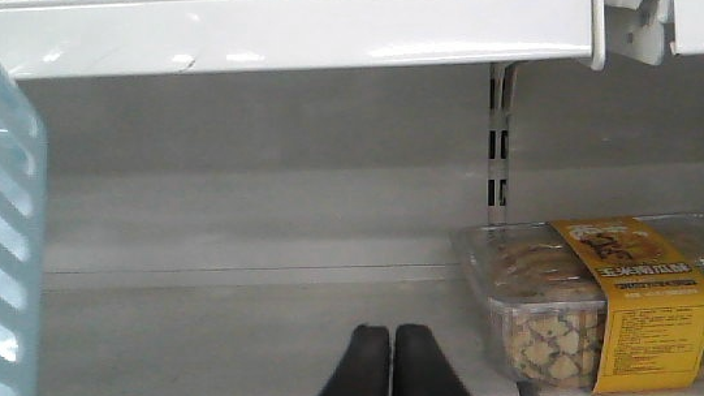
Query: The light blue basket near (9,127) is the target. How far do I shift sideways and vertically to align? I need it in centimeters. Answer in JSON. Positive means right and up.
Result: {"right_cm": -13.8, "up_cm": 1.6}
Query: how much to nudge the hand left or right for the long white shelf board near (525,16)
I need it in centimeters. Answer in JSON. Count right as positive.
Result: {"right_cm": 5.1}
Query: Distance, please: fingertips to the yellow label near (660,297). I need it in centimeters. Answer in JSON.
Result: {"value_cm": 35.9}
